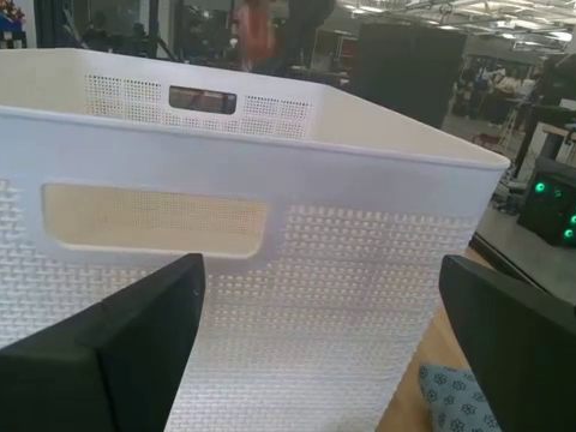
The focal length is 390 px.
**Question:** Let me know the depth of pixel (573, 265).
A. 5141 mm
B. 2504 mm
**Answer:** B

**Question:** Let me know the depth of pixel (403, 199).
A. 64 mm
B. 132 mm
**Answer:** B

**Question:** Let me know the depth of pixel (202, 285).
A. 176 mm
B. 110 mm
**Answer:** B

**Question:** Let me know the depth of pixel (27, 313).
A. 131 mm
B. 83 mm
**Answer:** A

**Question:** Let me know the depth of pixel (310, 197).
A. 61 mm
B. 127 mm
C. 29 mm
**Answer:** B

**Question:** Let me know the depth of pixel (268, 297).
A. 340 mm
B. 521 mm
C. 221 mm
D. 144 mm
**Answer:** D

